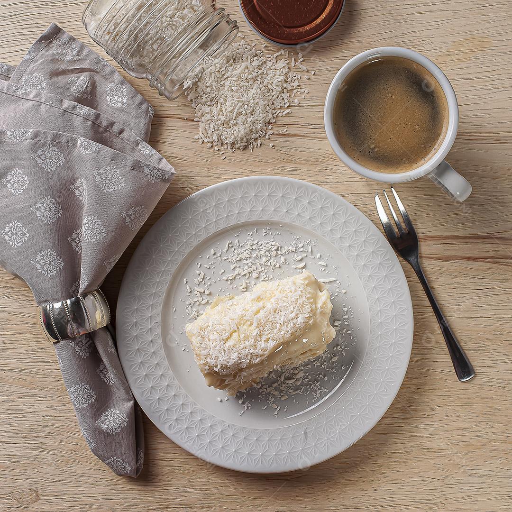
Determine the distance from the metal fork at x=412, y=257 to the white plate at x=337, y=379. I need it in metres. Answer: 0.104 metres.
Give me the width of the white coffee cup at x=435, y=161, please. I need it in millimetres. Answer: 85 millimetres.
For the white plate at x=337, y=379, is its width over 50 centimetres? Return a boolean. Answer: False
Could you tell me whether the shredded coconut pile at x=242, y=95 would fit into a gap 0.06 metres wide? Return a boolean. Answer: False
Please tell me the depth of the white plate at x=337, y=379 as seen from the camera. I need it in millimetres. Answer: 465 millimetres.
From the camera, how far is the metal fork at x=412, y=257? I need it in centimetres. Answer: 45.9 centimetres.
